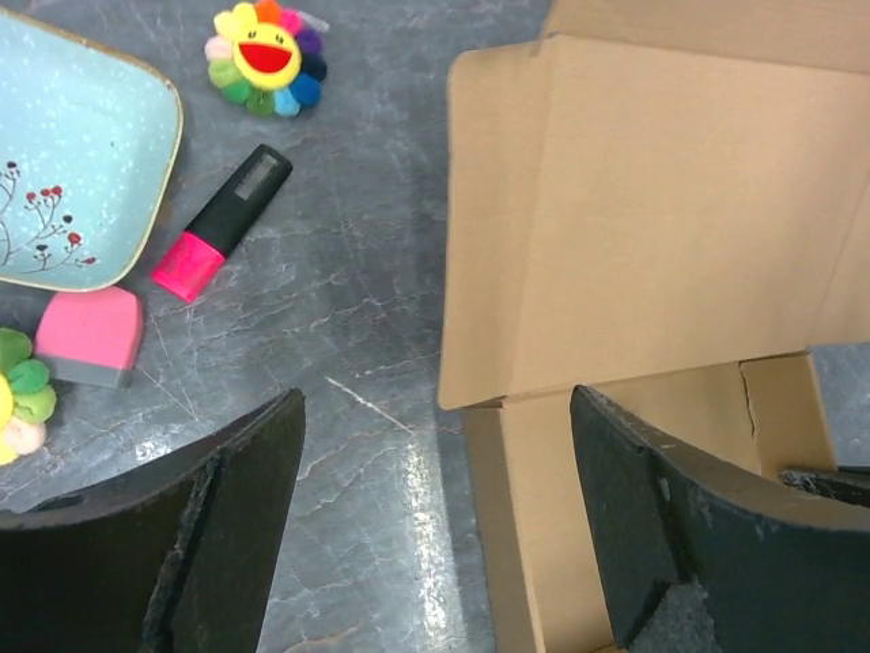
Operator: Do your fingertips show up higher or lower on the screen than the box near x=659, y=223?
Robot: lower
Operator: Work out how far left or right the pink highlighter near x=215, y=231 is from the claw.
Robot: 127 mm to the left
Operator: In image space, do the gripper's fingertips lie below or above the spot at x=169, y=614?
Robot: above
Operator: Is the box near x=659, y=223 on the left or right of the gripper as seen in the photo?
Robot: right
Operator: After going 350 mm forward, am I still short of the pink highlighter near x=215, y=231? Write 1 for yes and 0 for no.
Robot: 0
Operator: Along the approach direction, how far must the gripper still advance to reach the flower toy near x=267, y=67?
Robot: about 247 mm
